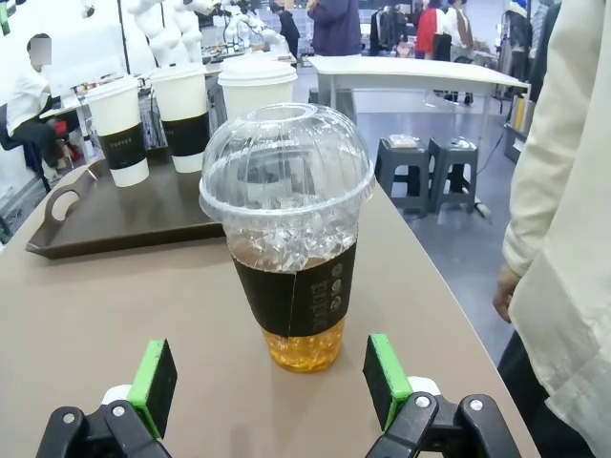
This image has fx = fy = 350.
The photo places point (203,69) at a depth of 1.5 feet.
Measured from the camera, the white table at (420,71) is 5.0 feet away.
The z-distance from the camera to the grey floor at (458,244) is 5.8 feet.
